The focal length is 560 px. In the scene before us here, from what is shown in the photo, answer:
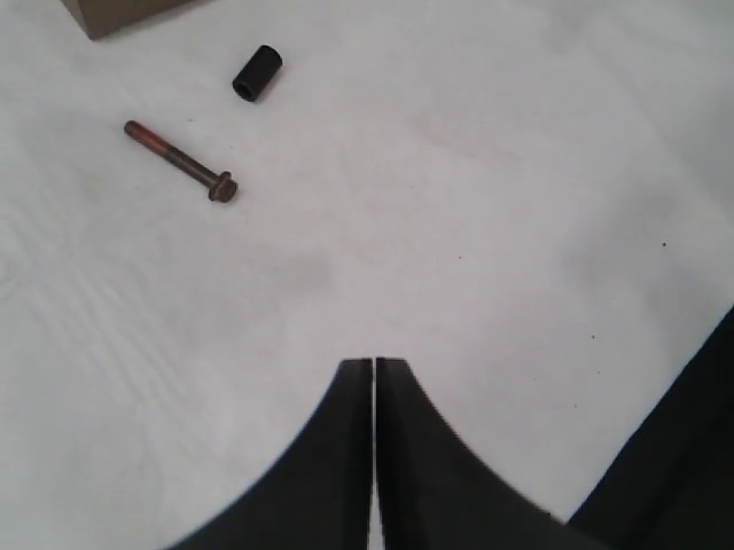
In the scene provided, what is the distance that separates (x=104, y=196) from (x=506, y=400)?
27.8cm

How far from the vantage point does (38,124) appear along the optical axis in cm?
33.9

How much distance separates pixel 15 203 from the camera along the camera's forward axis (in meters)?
0.323

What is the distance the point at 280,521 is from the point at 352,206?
12.67 inches

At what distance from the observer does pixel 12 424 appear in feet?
0.964

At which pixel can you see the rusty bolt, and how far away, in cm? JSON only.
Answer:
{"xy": [180, 160], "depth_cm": 34.5}

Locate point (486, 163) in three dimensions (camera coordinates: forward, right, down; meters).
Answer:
(0.418, 0.088, -0.064)

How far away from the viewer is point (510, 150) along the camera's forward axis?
426mm

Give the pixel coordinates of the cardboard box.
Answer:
(115, 12)

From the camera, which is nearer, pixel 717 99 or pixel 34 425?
pixel 34 425

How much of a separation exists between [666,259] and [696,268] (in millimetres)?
26

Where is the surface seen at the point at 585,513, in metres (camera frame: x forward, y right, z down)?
(0.358, 0.136, 0.165)

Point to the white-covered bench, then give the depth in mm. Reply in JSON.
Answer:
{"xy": [493, 206], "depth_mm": 408}

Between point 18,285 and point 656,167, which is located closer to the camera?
point 18,285

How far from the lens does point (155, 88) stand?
0.365 meters

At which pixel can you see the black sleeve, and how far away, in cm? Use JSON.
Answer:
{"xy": [257, 73], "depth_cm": 37.0}

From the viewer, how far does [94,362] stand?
0.312 meters

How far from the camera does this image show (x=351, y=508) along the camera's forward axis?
0.067 metres

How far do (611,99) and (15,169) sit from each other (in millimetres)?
432

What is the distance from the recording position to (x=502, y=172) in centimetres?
41.9

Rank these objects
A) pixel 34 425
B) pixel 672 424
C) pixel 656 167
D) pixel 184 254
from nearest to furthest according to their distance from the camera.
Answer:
pixel 34 425 → pixel 184 254 → pixel 672 424 → pixel 656 167
